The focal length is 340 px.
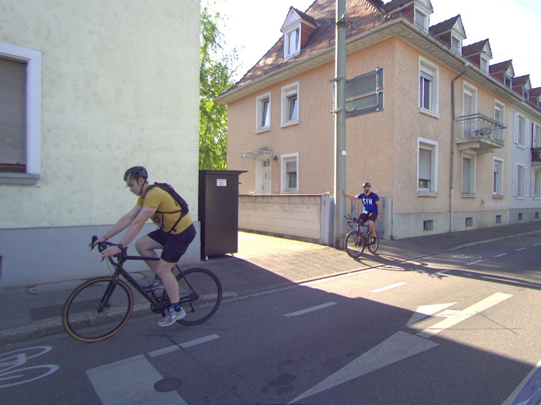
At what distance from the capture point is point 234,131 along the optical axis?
66.9 ft

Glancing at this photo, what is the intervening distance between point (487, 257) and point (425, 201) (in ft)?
15.3

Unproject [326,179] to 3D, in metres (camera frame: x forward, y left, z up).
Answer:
(14.54, -2.46, 0.98)

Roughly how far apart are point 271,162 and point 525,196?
678 inches

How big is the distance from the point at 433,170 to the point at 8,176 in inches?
557

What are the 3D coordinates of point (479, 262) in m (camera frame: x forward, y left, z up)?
(8.06, -5.12, -1.42)

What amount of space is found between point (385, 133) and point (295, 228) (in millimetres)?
4907

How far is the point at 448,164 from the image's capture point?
14.6m

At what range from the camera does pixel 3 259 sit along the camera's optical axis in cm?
531

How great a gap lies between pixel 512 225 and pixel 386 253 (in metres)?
13.5

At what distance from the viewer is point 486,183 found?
17.3 metres

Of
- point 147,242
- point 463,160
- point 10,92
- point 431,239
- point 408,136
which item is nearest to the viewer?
point 147,242

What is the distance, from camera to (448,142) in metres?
14.4

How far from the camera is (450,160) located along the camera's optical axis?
14.7 metres

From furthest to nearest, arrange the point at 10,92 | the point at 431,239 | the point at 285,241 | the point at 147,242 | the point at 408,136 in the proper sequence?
the point at 408,136, the point at 431,239, the point at 285,241, the point at 10,92, the point at 147,242

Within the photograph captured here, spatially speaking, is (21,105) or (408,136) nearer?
(21,105)

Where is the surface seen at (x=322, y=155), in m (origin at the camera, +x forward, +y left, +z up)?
(14.67, -2.32, 2.00)

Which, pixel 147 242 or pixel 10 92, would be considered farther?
pixel 10 92

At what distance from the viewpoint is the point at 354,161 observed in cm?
1335

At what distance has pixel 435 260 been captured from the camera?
8.50 meters

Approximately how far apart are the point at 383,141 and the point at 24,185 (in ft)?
35.3

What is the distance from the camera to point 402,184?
12.3 meters

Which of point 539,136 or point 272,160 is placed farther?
point 539,136
